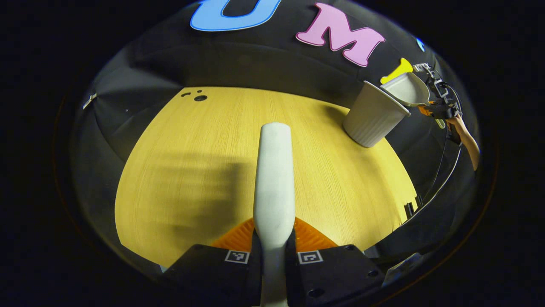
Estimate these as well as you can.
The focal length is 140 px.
> ok so the spot at pixel 287,186 and the pale ribbed plastic garbage bin at 372,114, which one is further away from the camera in this shot
the pale ribbed plastic garbage bin at 372,114
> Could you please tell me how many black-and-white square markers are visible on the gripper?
There are two square markers on the gripper.
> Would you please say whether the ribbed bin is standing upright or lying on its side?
The ribbed bin is standing upright.
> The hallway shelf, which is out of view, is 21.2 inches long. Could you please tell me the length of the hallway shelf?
21.2 inches
> Depth-wise, the spot at pixel 185,205 or the spot at 274,171: which comes first?
the spot at 274,171
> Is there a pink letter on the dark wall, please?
Yes, there is.
> What is the Euclidean distance between the spot at pixel 367,69 and the pale ribbed plastic garbage bin at 372,114? Use cm.
34 cm
> Estimate the extra distance from the camera to the spot at pixel 298,68 compared with the spot at pixel 348,172. Use cm.
11 cm
